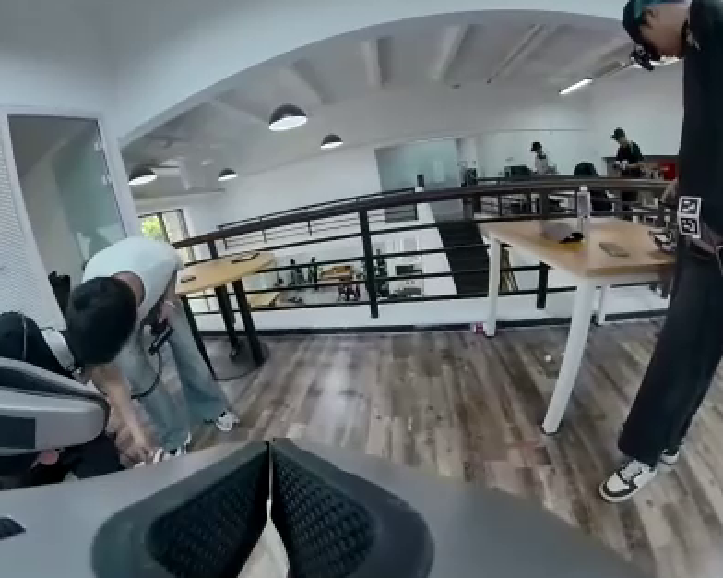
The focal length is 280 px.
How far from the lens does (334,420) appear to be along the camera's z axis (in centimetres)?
137.6

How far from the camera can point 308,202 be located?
7447 millimetres

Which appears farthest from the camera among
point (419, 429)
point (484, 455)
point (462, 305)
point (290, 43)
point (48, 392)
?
point (462, 305)

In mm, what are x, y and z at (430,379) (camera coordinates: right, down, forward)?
(420, 521, 1643)

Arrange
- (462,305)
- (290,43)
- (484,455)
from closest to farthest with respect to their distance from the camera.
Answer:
(484,455) → (290,43) → (462,305)

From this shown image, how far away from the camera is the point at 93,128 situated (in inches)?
62.47

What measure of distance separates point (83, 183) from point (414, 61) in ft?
20.304

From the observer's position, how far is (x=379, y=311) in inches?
93.14

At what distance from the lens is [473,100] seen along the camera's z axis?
6.550 meters

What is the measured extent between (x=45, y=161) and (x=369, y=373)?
3.119m

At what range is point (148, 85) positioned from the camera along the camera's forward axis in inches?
67.00

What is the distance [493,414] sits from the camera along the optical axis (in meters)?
1.335

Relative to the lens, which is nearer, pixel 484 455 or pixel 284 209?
pixel 484 455

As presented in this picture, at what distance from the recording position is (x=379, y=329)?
2213mm

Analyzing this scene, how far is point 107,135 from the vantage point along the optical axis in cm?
169.9

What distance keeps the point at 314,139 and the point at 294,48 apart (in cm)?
562.0

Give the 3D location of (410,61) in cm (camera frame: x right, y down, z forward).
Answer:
(127.1, -458.3, 504.3)

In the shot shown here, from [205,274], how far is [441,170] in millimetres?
7932

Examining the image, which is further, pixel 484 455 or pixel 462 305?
pixel 462 305

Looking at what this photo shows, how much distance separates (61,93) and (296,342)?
3.051 m

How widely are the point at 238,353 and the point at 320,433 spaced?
3.699 ft

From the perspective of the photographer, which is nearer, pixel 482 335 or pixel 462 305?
pixel 482 335

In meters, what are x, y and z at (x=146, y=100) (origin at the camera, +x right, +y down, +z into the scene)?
(-1.793, -1.780, 1.741)
